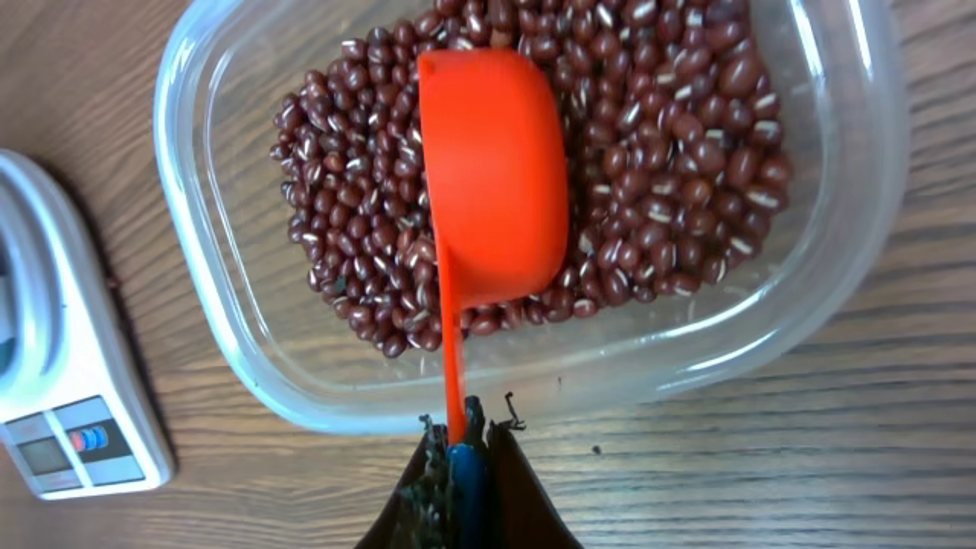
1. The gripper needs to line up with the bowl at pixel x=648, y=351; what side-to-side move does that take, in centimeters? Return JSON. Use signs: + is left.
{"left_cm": -5.3}
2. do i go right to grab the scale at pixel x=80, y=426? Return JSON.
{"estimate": false}
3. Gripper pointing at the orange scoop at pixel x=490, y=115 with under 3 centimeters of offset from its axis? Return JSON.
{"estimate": false}
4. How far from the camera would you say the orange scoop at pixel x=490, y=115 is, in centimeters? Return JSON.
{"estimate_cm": 10.5}
